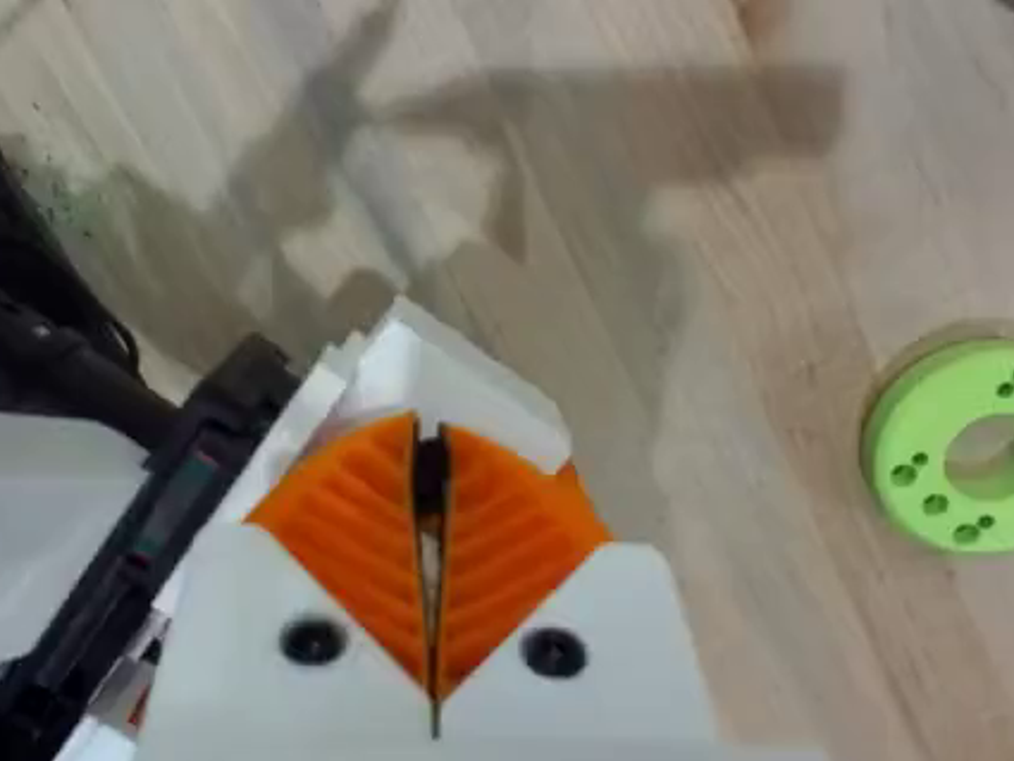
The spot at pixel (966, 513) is 2.0 centimetres above the table.
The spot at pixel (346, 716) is 29.3 centimetres above the table.
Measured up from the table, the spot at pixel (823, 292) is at 0.0 centimetres.
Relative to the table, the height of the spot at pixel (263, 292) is 0.0 centimetres.
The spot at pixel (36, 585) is 20.7 centimetres above the table.
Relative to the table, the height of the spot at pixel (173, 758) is 29.9 centimetres.
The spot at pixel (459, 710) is 29.1 centimetres above the table.
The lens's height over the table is 36.2 centimetres.
